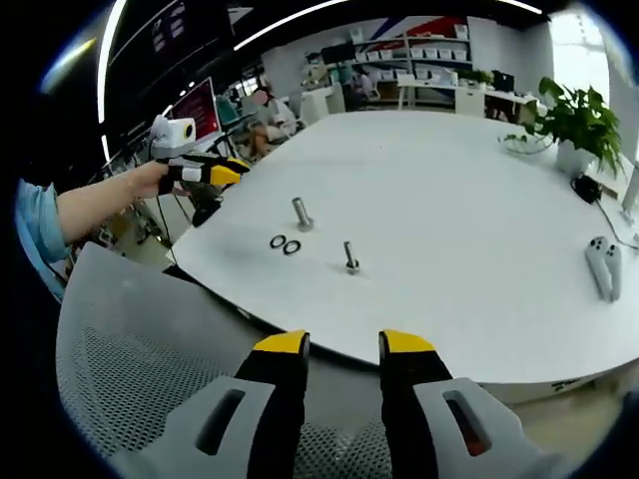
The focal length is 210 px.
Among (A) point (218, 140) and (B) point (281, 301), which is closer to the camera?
(B) point (281, 301)

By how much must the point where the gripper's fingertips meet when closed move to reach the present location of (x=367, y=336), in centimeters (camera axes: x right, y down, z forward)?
(2.9, 6.8, 11.5)

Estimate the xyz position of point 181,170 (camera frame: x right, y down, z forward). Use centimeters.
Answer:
(-24.4, -10.8, 25.5)

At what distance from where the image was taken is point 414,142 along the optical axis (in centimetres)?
62.5

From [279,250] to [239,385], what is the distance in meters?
0.345

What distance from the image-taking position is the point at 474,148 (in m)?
0.541

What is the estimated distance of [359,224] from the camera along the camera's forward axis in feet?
1.287

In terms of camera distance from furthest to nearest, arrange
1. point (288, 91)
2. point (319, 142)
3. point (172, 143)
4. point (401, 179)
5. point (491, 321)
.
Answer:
point (288, 91), point (319, 142), point (401, 179), point (172, 143), point (491, 321)

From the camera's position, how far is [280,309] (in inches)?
11.70

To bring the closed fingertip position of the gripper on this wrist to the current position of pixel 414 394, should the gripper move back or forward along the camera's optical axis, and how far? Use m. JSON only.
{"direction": "back", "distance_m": 0.077}

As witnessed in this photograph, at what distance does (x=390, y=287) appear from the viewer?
0.935 feet

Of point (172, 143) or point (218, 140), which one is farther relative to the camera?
point (218, 140)

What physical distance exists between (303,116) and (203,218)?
9.948ft

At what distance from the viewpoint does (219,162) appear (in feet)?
1.035

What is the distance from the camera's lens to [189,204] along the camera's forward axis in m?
1.838

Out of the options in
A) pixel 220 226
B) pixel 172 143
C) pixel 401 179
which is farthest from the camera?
pixel 220 226

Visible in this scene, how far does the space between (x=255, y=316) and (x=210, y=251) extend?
246mm

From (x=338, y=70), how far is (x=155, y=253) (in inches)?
170.84

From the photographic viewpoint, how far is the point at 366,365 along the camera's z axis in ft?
0.728

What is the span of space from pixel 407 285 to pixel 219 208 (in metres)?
0.589

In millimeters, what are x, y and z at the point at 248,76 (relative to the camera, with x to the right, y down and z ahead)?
(-2382, -4414, 4124)

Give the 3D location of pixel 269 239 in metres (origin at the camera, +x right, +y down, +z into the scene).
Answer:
(-0.138, 0.001, 0.424)

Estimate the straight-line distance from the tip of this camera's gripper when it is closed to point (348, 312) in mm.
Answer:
152

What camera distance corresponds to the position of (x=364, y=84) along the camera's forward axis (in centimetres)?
346.3

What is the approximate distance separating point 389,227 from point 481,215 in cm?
19.1

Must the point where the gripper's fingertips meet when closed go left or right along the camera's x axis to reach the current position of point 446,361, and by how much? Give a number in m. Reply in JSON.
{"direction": "right", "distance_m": 0.119}

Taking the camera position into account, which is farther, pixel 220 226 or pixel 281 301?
pixel 220 226
